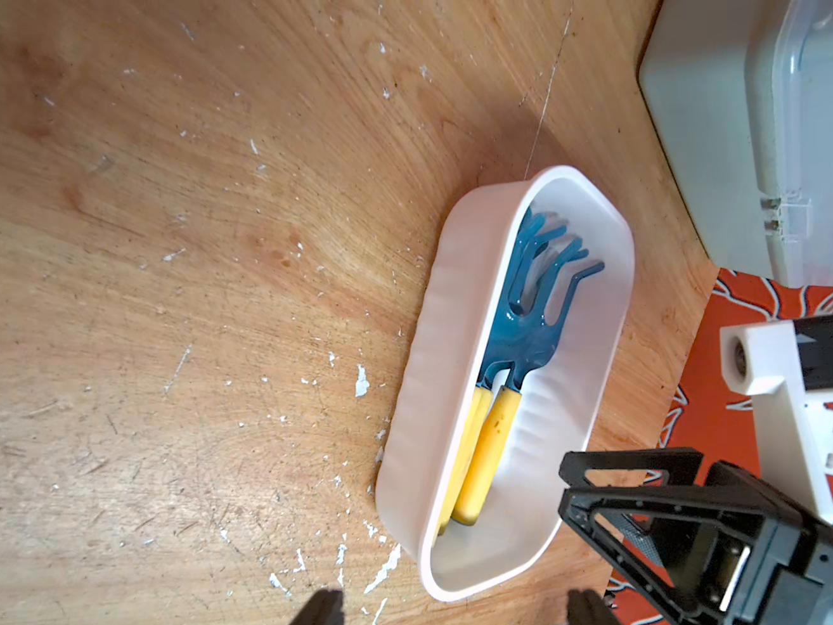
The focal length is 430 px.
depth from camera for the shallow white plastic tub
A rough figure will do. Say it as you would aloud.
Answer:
Thirty-one centimetres.
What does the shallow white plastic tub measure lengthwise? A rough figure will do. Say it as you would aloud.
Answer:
Twenty-four centimetres.
